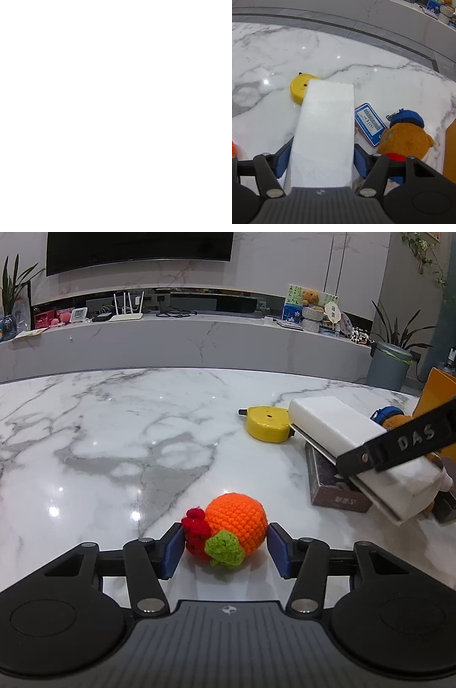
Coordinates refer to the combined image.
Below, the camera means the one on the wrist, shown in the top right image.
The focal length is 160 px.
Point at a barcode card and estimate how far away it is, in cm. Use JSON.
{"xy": [370, 124], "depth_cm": 21.1}
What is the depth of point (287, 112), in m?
0.223
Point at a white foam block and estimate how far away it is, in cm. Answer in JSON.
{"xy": [326, 128], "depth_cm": 13.0}
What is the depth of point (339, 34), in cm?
112.3
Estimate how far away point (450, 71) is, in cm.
100.2
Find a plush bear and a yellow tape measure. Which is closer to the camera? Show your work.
Plush bear: pixel (402, 138), depth ≈ 14.9 cm
Yellow tape measure: pixel (299, 89), depth ≈ 22.3 cm
Compare the depths: 14.9 < 22.3
Closer to the camera: plush bear
